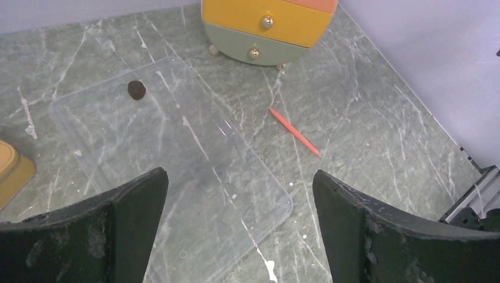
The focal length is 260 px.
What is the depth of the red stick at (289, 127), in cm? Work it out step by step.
True size ≈ 14.5 cm
Endpoints: (269, 108), (320, 157)
Apparent size = √((320 - 269)² + (157 - 108)²) = 71 px
Distance from the camera = focal length × true size / apparent size = 260 × 14.5 / 71 = 53.1 cm
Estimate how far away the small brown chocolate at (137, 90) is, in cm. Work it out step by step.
True size ≈ 3.4 cm
Endpoints: (130, 82), (142, 96)
Apparent size = √((142 - 130)² + (96 - 82)²) = 18 px
Distance from the camera = focal length × true size / apparent size = 260 × 3.4 / 18 = 49.1 cm
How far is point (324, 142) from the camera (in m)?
0.542
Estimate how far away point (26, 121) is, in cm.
39.8
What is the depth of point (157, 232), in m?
0.385
